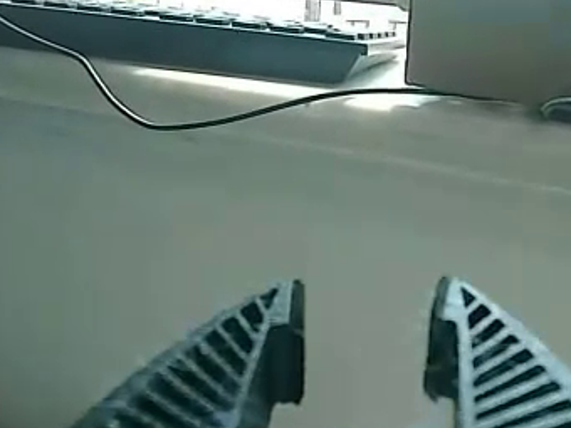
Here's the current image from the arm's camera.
Straight-line distance, the surface at (511, 73) to the surface at (311, 363): 197 mm.
Along the viewing axis, the surface at (81, 207) lies beyond the surface at (511, 73) by 151 mm.
The surface at (26, 254) appears at a camera distance of 489 mm.
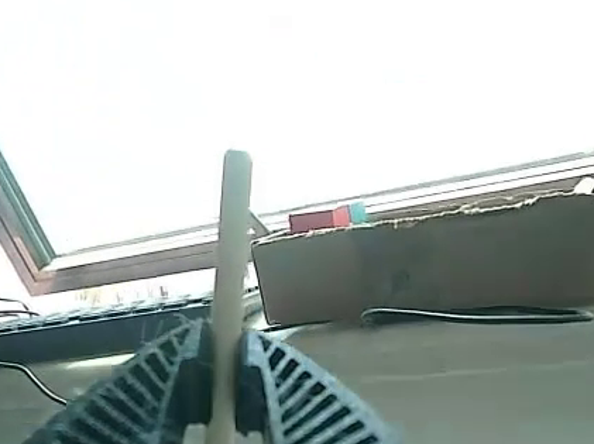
Straight-line distance, the surface at (353, 437) to the surface at (85, 351): 339 mm.
Along the viewing axis, the cardboard box at (431, 254) lies beyond the surface at (353, 437) by 226 mm.
The surface at (512, 83) appears at a camera distance of 663 mm.
